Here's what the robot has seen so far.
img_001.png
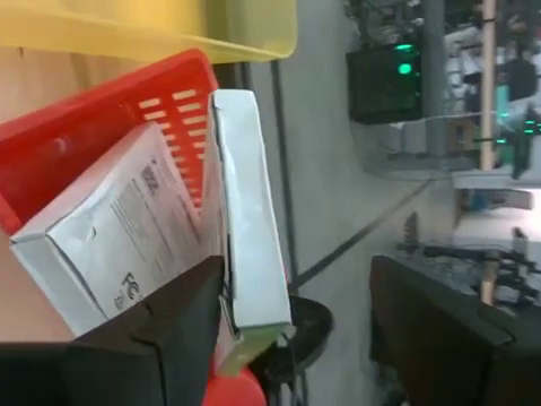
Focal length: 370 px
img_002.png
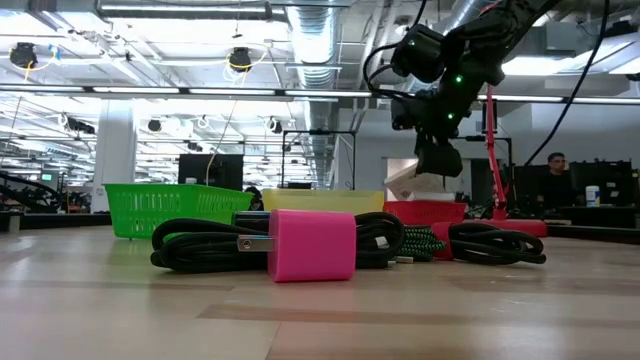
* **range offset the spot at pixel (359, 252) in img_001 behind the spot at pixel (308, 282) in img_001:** 2.0 feet
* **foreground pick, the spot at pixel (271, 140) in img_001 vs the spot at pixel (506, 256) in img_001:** the spot at pixel (271, 140) in img_001
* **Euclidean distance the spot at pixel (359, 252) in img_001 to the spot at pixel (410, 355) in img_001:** 9.0 feet
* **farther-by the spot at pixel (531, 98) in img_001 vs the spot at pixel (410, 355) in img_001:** 7.2 feet
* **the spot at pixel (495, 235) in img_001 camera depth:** 11.0 feet
